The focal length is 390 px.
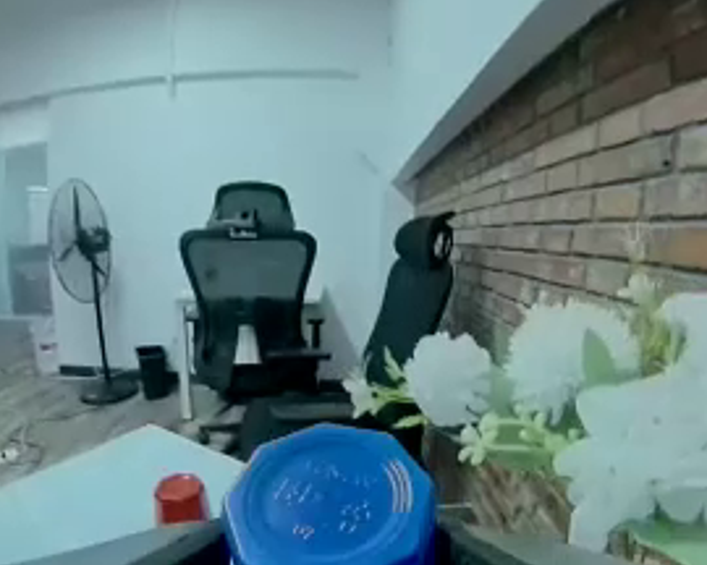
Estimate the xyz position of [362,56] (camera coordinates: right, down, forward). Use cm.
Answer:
(6.7, -147.3, 244.0)

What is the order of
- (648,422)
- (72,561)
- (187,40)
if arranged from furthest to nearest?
1. (187,40)
2. (648,422)
3. (72,561)

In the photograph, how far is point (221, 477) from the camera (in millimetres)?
464

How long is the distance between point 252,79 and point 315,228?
3.534 ft

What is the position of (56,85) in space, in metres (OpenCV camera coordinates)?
(-2.167, -1.543, 2.405)

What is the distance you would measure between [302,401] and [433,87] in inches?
46.65

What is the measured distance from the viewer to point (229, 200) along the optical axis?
1.492 metres

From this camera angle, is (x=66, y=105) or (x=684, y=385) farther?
(x=66, y=105)

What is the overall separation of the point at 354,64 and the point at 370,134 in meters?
0.482

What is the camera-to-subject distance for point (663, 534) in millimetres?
103

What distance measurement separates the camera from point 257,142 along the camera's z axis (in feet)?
8.189

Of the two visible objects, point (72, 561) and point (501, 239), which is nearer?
point (72, 561)

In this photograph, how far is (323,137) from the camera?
2497mm

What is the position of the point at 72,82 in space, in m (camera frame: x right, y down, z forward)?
(-2.021, -1.533, 2.410)

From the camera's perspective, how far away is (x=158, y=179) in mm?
2507

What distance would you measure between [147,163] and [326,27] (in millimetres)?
1484

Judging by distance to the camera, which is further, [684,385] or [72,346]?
[72,346]

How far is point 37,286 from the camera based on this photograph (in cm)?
267.0

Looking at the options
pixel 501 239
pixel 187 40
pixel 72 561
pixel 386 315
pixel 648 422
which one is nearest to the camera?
pixel 72 561

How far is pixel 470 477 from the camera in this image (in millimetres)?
1066

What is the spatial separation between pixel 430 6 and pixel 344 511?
1.583 metres

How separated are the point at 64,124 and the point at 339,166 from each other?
6.754ft

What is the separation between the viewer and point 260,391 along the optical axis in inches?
59.18
